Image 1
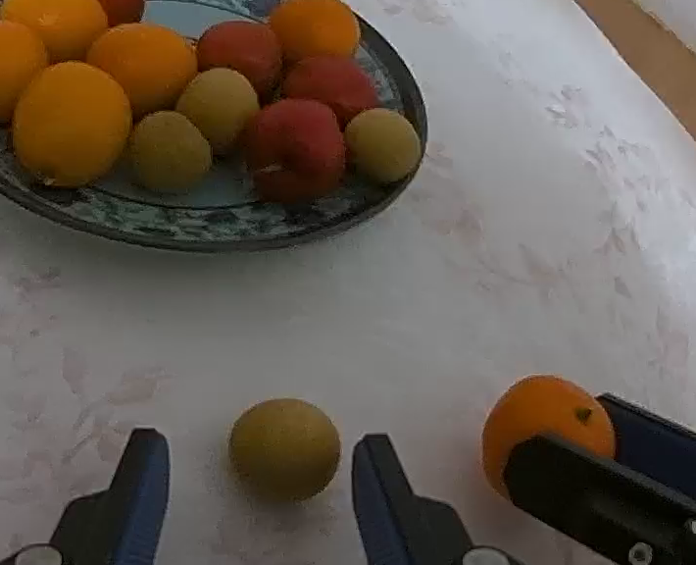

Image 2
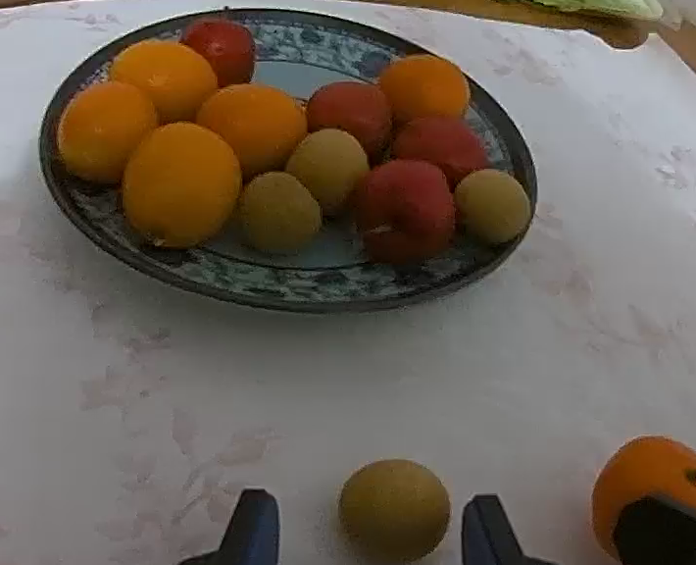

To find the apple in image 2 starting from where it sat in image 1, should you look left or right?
Right
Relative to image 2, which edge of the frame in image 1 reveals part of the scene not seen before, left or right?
Right
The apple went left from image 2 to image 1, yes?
Yes
